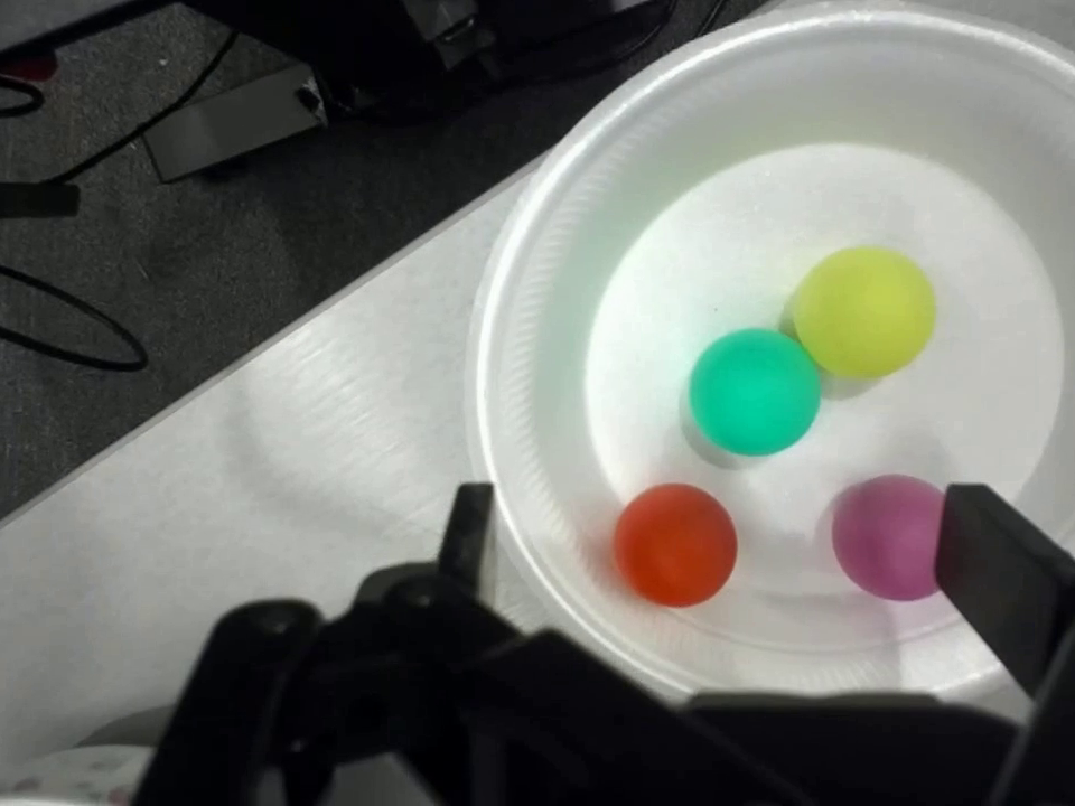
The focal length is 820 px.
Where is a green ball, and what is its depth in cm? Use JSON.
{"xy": [753, 376], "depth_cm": 24.5}
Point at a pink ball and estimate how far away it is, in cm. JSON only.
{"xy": [887, 507], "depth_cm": 25.1}
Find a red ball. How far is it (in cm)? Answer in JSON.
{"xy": [672, 527], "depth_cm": 25.7}
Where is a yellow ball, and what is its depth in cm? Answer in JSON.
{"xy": [861, 303], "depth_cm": 23.7}
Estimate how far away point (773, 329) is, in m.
0.271
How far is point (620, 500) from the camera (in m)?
0.285
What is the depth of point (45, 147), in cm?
107.0
